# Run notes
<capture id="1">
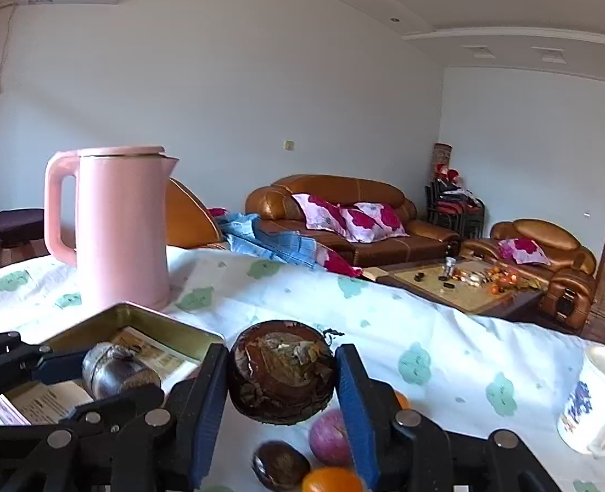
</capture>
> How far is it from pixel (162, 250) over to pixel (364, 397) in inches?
roughly 16.4 inches
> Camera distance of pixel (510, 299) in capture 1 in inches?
roughly 64.9 inches
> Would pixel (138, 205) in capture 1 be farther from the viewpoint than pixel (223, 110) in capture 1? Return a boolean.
false
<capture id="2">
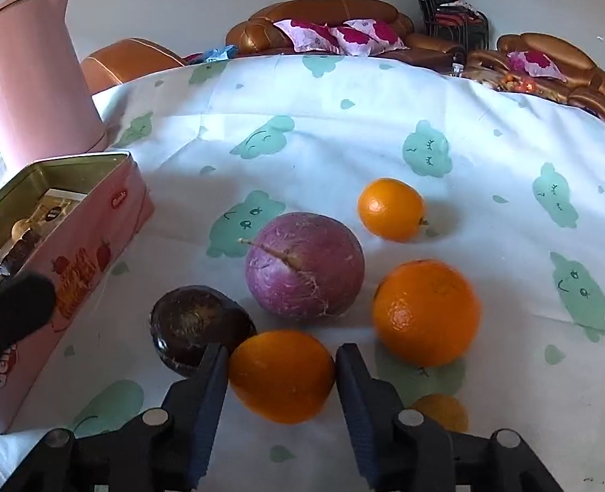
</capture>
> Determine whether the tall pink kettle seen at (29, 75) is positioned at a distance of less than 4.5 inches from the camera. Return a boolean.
false
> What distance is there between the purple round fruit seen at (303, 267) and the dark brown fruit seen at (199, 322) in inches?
roughly 1.9 inches
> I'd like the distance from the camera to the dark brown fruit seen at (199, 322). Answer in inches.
roughly 5.0 inches
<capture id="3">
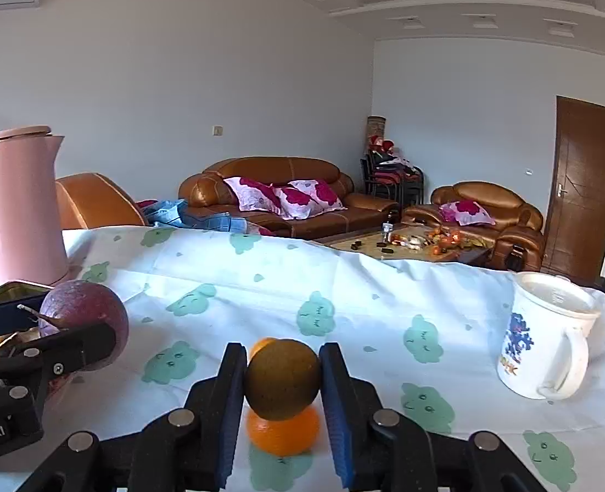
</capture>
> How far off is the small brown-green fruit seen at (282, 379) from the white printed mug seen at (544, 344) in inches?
roughly 9.7 inches
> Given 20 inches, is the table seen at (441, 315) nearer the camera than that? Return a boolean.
true
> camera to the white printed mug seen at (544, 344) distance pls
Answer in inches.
roughly 8.8 inches
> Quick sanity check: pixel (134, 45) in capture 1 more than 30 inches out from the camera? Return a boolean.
true
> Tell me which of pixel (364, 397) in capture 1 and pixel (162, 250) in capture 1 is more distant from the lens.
pixel (162, 250) in capture 1
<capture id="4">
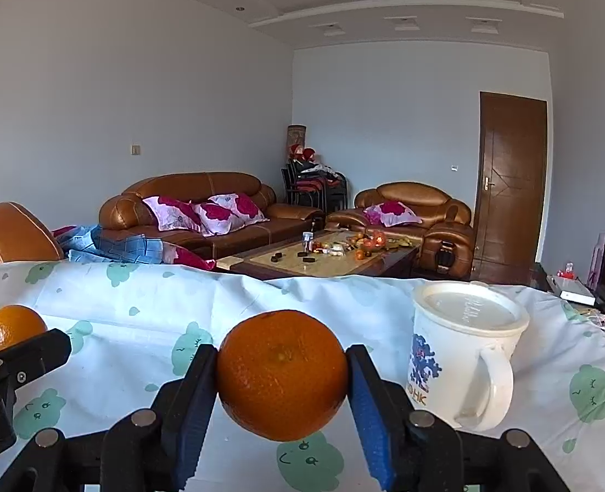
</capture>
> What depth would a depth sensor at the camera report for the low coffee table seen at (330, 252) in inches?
roughly 76.7 inches
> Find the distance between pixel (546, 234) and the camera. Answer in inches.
roughly 128.8 inches
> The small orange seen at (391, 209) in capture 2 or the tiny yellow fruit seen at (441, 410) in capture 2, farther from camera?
the small orange
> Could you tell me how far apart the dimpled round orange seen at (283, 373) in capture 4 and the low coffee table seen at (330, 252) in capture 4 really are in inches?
roughly 73.2 inches
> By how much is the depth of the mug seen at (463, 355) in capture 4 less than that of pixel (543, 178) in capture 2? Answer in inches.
1.3 inches
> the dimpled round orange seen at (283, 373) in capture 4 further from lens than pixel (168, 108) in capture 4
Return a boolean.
false
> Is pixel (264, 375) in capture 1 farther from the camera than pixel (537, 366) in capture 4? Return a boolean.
false
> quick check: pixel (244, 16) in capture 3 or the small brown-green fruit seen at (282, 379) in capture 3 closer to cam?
the small brown-green fruit seen at (282, 379) in capture 3
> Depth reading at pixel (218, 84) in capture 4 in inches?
roughly 132.7 inches
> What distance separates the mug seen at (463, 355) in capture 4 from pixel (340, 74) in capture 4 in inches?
roughly 184.2 inches
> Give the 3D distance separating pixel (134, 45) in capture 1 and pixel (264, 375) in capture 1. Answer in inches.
roughly 107.0 inches
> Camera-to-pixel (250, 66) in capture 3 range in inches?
roughly 116.5 inches
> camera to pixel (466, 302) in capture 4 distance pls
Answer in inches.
roughly 9.8 inches
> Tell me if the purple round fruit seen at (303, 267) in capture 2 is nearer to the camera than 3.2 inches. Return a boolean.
false
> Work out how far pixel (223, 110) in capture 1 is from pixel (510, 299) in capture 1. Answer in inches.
roughly 97.6 inches
